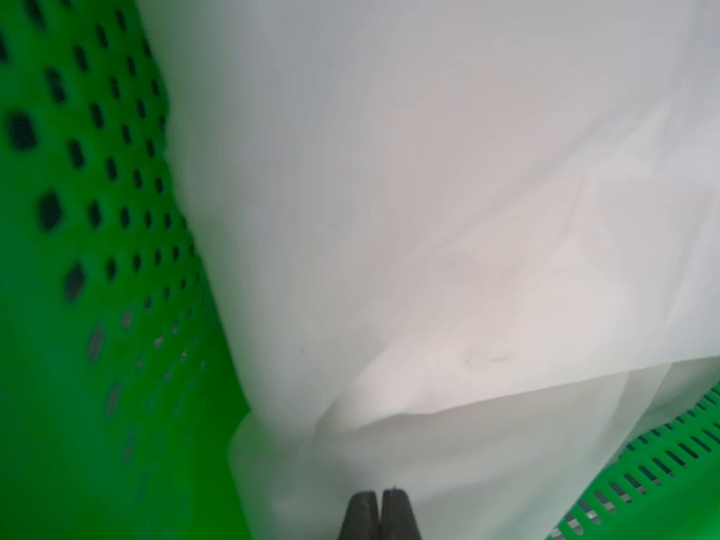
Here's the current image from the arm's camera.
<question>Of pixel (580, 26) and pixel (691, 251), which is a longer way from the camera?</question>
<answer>pixel (691, 251)</answer>
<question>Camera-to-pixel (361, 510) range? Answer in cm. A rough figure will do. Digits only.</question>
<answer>8</answer>
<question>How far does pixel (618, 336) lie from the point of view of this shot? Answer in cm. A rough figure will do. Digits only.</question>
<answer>13</answer>
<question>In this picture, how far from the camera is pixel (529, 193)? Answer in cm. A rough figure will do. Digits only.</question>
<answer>9</answer>
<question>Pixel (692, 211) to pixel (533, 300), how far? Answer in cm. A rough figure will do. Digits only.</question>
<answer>6</answer>
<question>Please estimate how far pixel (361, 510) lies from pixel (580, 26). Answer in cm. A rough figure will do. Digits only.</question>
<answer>10</answer>
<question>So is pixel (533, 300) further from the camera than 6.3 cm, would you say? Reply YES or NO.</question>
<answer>YES</answer>
